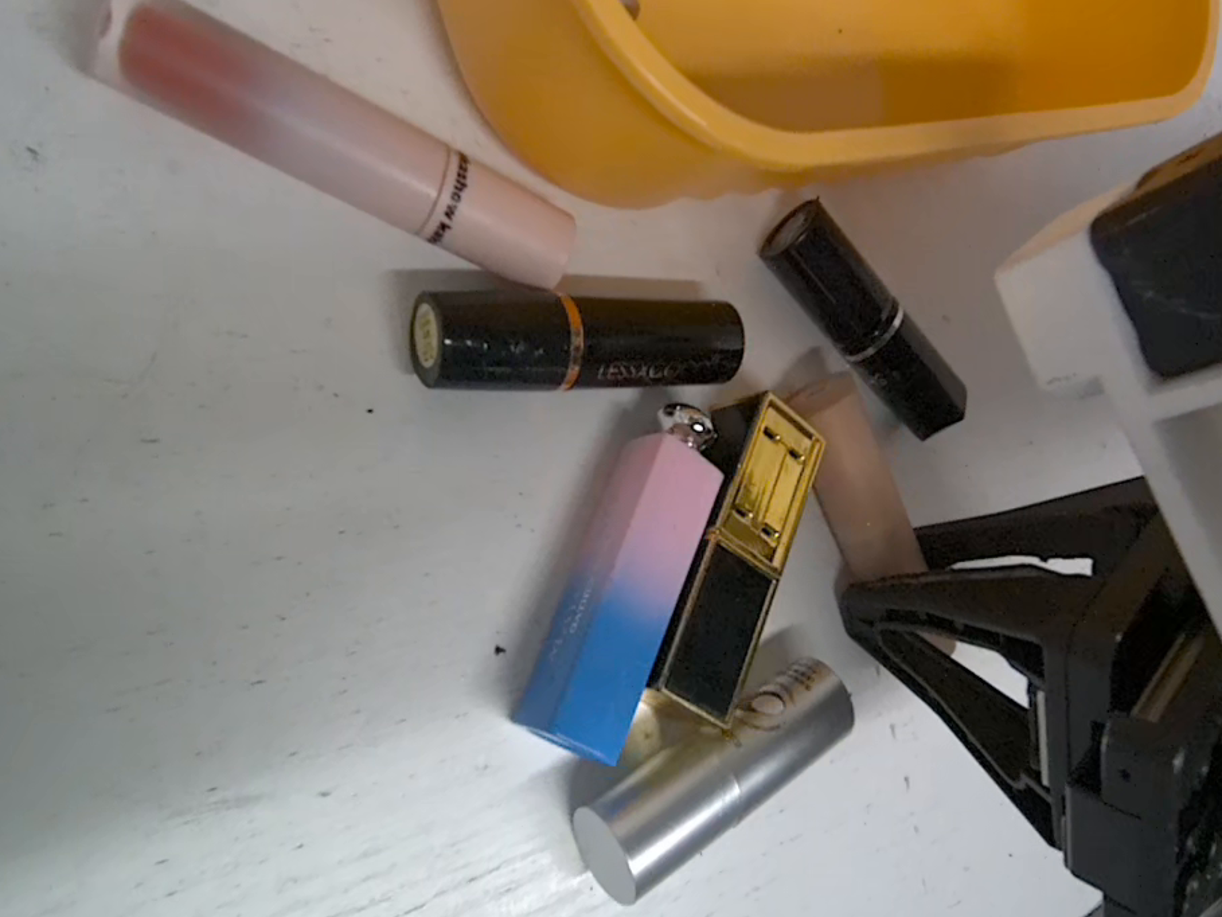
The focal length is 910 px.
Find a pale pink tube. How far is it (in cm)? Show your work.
Location: (172, 55)
Opposite edges: (308, 183), (354, 94)
Span in pixels = sqrt((354 - 308)^2 + (183 - 94)^2) = 100 px
True span ≈ 1.8 cm
Distance from the camera = focal length * true span / span in pixels = 910 * 1.8 / 100 = 16.4 cm
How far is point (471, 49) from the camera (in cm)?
18.4
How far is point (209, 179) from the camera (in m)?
0.172
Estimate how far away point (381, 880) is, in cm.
18.4
